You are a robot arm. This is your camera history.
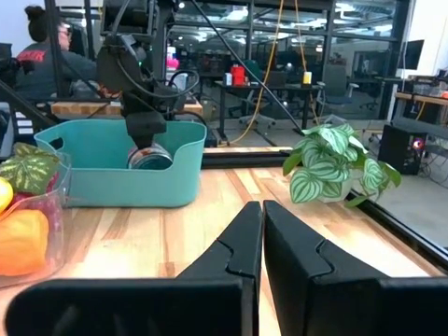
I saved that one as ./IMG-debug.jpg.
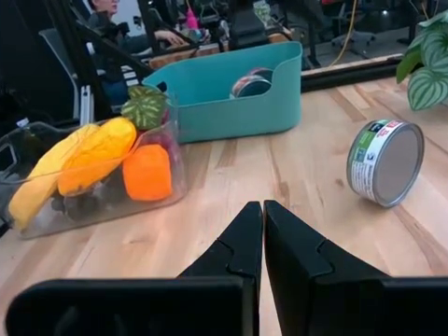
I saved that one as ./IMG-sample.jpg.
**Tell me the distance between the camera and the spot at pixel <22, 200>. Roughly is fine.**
around 37 cm

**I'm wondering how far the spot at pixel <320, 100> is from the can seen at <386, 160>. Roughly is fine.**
around 36 cm

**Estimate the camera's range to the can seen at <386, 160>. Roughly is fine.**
around 27 cm

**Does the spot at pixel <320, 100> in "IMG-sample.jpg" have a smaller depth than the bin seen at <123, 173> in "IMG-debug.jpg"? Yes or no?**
no

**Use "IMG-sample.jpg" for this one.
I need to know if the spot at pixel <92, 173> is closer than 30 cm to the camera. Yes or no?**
no

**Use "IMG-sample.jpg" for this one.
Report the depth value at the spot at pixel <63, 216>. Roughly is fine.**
around 38 cm

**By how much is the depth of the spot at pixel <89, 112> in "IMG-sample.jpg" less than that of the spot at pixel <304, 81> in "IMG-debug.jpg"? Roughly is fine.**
378 cm

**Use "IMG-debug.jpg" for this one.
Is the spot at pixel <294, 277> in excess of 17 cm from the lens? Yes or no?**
no

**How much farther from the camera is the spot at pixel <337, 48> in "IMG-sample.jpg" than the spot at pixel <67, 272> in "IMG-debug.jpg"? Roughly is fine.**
395 cm

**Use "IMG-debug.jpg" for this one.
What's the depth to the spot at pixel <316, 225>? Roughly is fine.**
around 49 cm

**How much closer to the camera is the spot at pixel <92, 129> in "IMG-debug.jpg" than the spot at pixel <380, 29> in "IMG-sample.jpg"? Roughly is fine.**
363 cm

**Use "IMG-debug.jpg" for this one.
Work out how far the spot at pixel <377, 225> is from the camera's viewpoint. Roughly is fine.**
around 49 cm

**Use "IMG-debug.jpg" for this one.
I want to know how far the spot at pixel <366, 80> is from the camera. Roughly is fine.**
around 476 cm

